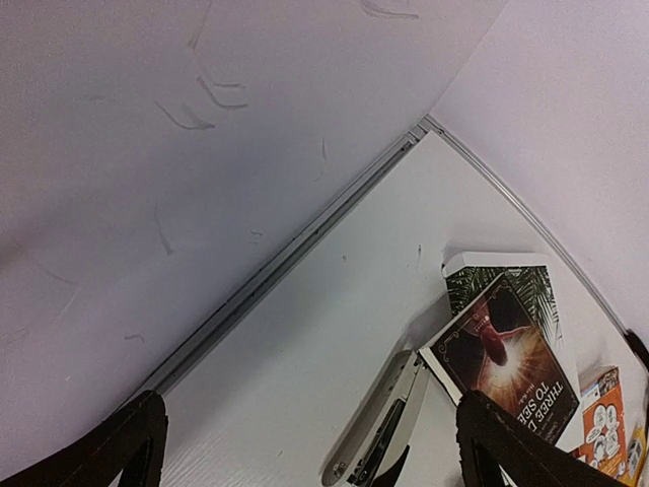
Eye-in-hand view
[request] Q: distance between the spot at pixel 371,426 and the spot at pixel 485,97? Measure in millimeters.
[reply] approx 468 millimeters
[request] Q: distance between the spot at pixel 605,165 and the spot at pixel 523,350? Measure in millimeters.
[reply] approx 301 millimeters
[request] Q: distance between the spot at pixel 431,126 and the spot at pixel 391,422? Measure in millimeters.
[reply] approx 440 millimeters
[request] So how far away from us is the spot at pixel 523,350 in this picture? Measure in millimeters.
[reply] Estimated at 320 millimeters.
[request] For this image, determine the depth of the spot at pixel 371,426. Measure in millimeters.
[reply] 280 millimeters or so.
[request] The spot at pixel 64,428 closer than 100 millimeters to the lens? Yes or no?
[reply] No
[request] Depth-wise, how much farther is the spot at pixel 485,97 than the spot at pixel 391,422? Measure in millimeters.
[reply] 169 millimeters more distance.
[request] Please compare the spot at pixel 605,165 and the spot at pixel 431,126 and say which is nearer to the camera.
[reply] The spot at pixel 605,165 is the nearer one.
